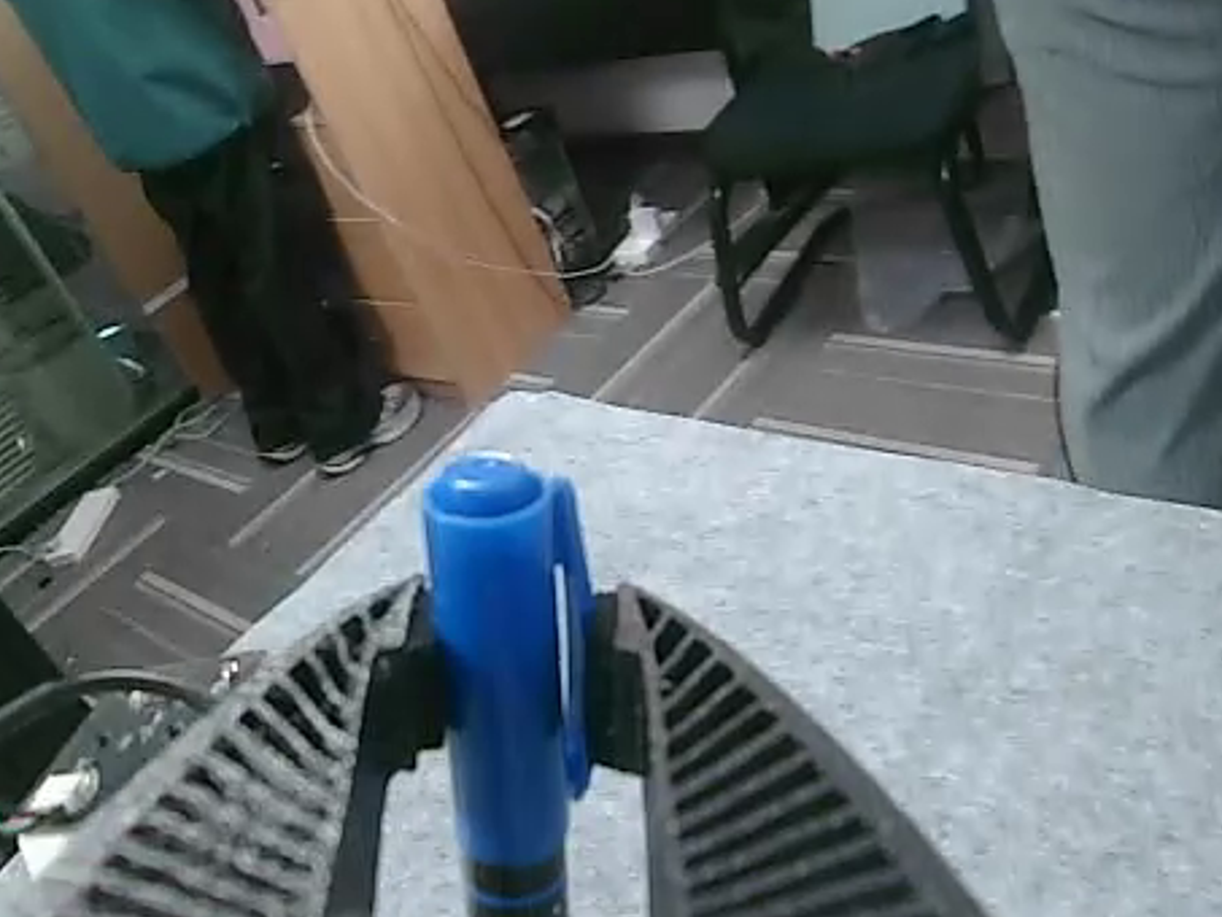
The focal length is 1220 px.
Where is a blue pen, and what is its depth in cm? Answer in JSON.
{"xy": [508, 578], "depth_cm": 12.2}
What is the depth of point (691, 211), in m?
2.249
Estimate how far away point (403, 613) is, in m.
0.127
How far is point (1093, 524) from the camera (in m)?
0.519
